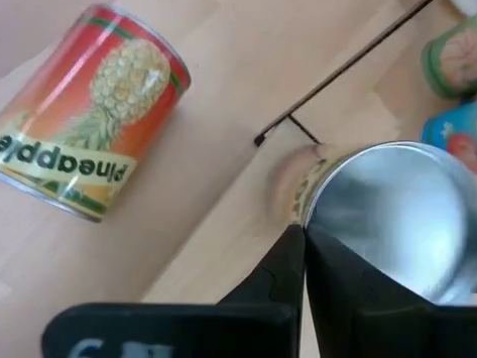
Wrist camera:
Would the pineapple can at (78, 126) remain out ahead of the end effector after it moves 5.1 inches forward? True or false? false
left or right for the pineapple can at (78, 126) left
